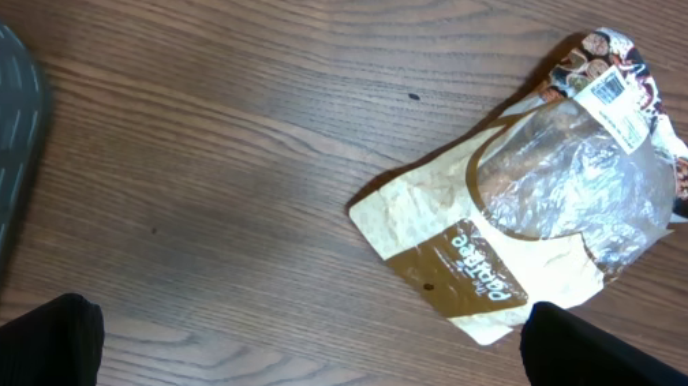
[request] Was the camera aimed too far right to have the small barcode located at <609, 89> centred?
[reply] no
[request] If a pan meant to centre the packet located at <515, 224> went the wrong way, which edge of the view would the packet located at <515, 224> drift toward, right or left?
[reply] right
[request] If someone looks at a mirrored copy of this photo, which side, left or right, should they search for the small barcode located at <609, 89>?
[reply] left
